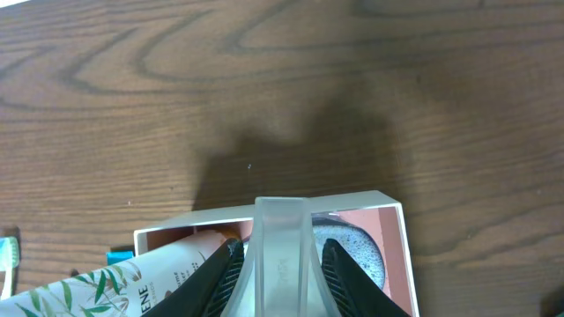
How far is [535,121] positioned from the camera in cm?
25.0

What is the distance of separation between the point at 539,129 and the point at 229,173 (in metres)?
0.29

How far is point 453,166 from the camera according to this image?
10.25 inches

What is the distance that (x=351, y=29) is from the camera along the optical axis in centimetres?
27.9

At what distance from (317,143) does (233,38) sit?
0.461ft

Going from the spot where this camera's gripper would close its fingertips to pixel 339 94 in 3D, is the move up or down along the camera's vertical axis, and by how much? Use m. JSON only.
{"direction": "up", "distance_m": 0.096}

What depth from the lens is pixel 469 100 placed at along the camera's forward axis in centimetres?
26.0

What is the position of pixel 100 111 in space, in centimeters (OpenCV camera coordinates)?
(-20.1, -5.2, 32.0)

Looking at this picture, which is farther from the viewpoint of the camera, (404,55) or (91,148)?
(91,148)

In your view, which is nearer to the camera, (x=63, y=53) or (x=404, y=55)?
(x=404, y=55)

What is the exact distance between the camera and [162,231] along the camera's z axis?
23.0 cm

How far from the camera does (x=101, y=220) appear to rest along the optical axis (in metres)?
0.32

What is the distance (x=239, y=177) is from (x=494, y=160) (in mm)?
238

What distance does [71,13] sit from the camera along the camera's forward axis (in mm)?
329

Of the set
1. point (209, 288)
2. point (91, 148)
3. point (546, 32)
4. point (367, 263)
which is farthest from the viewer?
point (91, 148)

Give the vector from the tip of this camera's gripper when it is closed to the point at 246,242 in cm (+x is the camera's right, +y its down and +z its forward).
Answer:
(-3.3, 5.0, 18.9)

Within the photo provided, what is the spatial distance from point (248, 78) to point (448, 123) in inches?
7.71

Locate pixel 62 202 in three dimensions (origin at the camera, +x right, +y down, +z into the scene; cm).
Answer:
(-24.9, 5.2, 32.5)

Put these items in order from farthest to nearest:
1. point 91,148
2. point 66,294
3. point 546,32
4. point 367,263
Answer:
point 91,148 > point 546,32 > point 367,263 > point 66,294

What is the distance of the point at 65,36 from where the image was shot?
32.9cm

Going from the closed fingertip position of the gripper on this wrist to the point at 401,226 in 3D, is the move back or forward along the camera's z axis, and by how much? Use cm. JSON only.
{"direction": "forward", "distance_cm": 8.7}

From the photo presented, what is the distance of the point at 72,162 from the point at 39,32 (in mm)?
162

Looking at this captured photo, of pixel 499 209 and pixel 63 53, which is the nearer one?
pixel 499 209

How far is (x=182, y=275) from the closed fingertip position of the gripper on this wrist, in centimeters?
11.3

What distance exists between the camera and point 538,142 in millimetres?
249

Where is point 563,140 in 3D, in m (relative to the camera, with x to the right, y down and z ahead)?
(0.247, -0.015, 0.246)

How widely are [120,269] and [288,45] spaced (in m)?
0.24
